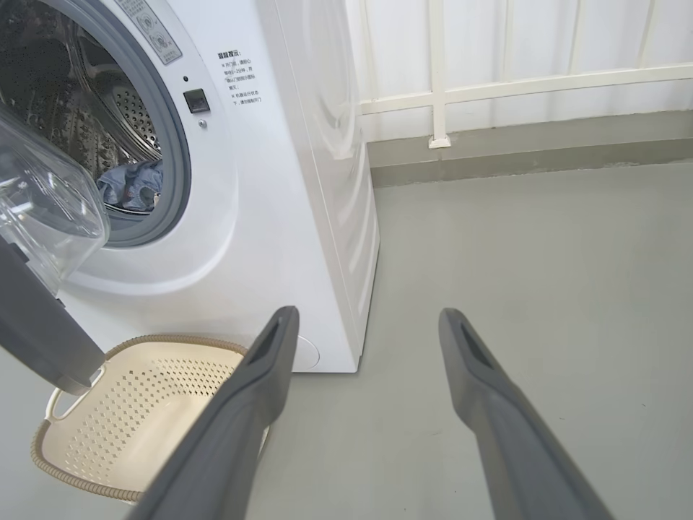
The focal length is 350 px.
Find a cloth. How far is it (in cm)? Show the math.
Location: (128, 183)
Edges: (128, 164), (133, 210)
Size in the image = sqrt((133 - 128)^2 + (210 - 164)^2) = 46 px
True size: about 7.0 cm
Distance = focal length * true size / size in the image = 350 * 7.0 / 46 = 53.3 cm
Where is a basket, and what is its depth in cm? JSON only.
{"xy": [102, 446], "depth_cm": 53.0}
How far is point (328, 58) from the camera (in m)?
0.463
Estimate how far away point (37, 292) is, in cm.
22.6
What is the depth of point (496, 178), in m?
1.083
